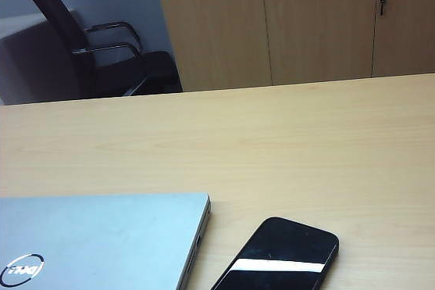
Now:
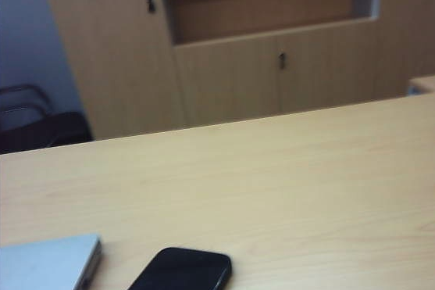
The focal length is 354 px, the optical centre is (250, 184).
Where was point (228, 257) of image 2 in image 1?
[334, 235]
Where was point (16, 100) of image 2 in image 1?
[110, 37]
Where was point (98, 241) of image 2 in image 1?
[208, 198]
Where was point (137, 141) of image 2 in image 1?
[233, 95]
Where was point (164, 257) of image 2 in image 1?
[270, 226]
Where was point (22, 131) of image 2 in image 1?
[115, 69]
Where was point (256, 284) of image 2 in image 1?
[364, 270]
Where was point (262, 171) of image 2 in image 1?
[367, 143]
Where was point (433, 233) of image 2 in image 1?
out of view
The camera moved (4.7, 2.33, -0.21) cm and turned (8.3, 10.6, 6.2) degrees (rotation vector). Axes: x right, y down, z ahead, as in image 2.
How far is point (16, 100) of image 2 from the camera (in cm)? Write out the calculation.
Same point in image 1: (110, 37)
Lens distortion: small
With the camera's turn undone = (110, 37) rotated by (-8.3, -10.6, -6.2) degrees = (23, 103)
Shift in x = 23 - 16 = 7 px, too small to triangulate
Depth by eye ~ 221.4 cm
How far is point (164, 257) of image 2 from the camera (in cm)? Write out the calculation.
Same point in image 1: (270, 226)
Lens distortion: small
With the camera's turn undone = (270, 226) rotated by (-8.3, -10.6, -6.2) degrees = (211, 281)
Shift in x = 211 - 164 = 47 px
Pixels from centre = 211 - 250 = -39 px
Depth = (focal length * move right - pixels from centre * move ahead) / shift = (354 * 4.7 - (-39) * (-0.21)) / 47 = (1663.8 - 8.19) / 47 = 1655.61 / 47 = 35.2 cm
